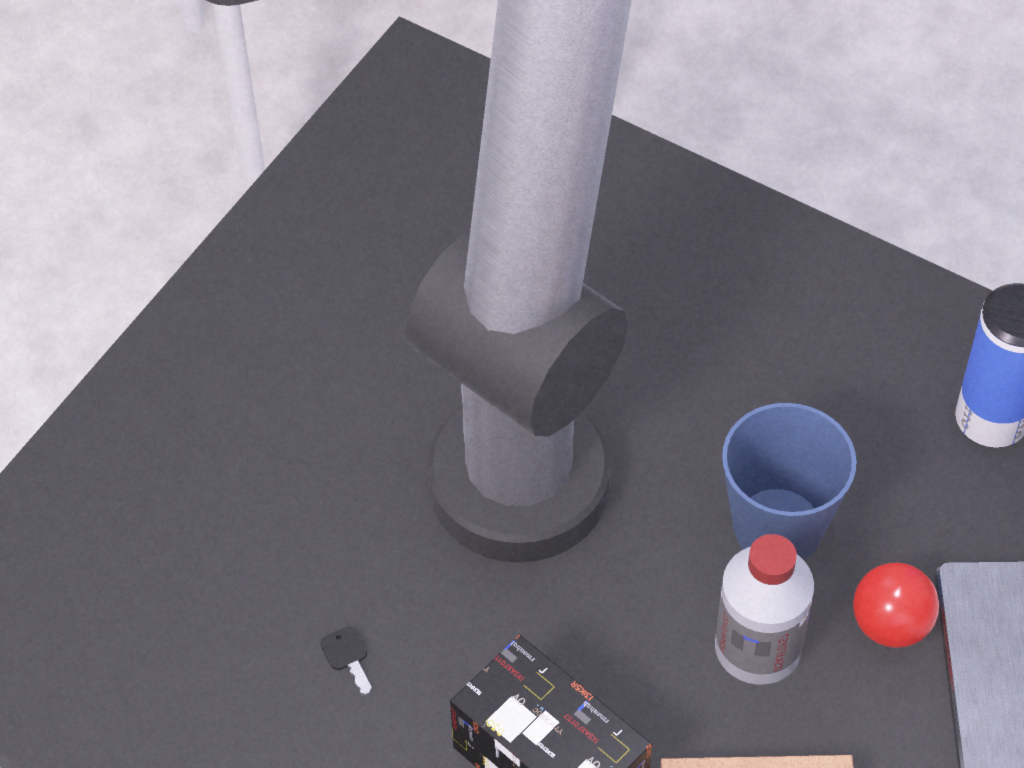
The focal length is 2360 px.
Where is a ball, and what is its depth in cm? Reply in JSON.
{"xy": [896, 605], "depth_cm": 156.1}
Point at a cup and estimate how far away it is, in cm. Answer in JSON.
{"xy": [786, 474], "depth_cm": 165.8}
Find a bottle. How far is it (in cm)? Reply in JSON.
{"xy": [764, 611], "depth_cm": 151.5}
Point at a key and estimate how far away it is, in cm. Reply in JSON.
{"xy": [347, 654], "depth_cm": 160.0}
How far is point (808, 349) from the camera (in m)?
1.742
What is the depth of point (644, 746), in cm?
148.7
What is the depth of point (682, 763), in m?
1.527
